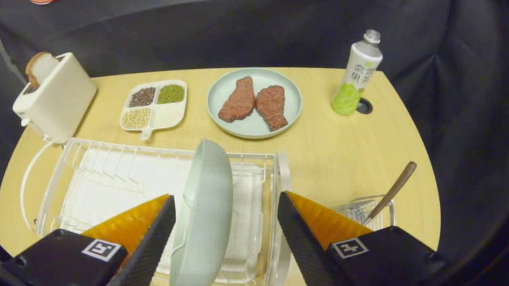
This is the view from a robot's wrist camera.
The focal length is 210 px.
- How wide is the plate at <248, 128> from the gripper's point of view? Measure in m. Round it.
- approx. 0.20 m
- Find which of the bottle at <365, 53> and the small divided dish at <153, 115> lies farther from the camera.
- the small divided dish
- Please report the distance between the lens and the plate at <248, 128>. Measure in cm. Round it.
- approx. 41 cm
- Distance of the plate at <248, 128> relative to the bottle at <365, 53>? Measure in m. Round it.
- approx. 0.27 m
